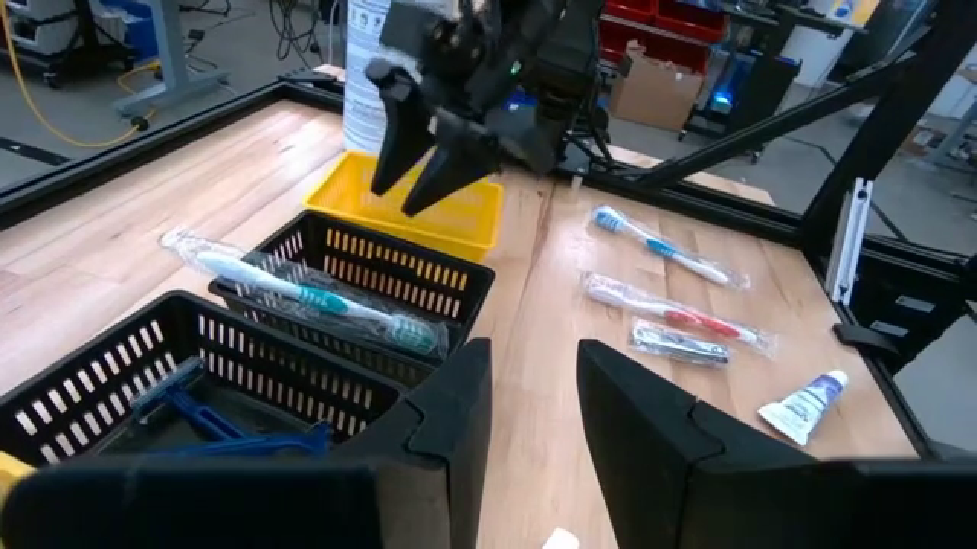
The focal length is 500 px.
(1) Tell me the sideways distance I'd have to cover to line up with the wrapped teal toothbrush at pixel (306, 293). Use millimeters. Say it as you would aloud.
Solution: one hundred twenty-eight millimetres left
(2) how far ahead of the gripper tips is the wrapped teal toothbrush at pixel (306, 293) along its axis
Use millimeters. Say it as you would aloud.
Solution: one hundred ninety millimetres
